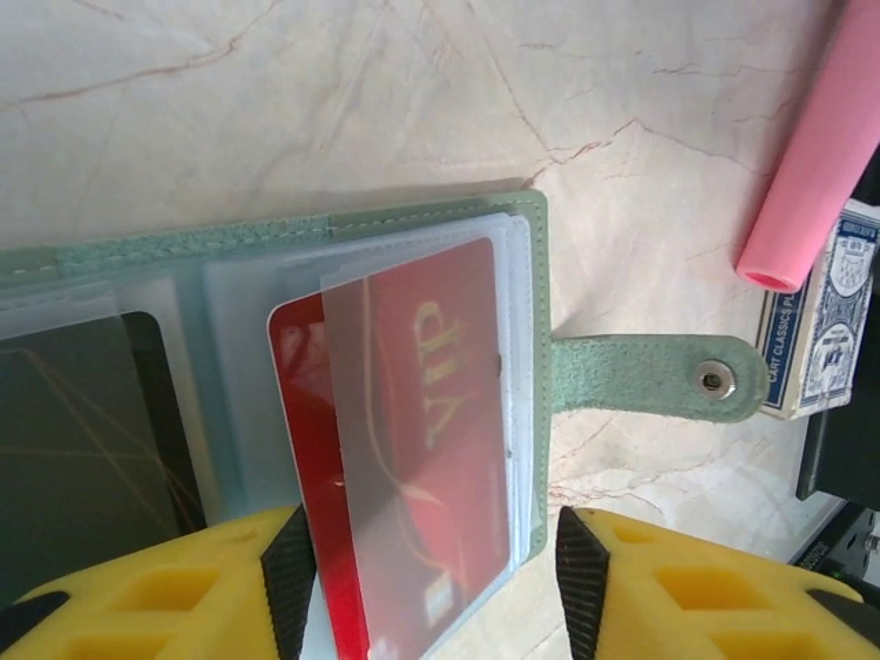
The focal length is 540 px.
side shift to align with the black card at x=83, y=440 - Left 53 mm
side shift to align with the card holder at x=414, y=227 - Left 4 mm
side shift to align with the red VIP credit card at x=414, y=414 - Left 4 mm
fingertips to the red VIP credit card at x=414, y=414 along approach axis - 19 mm
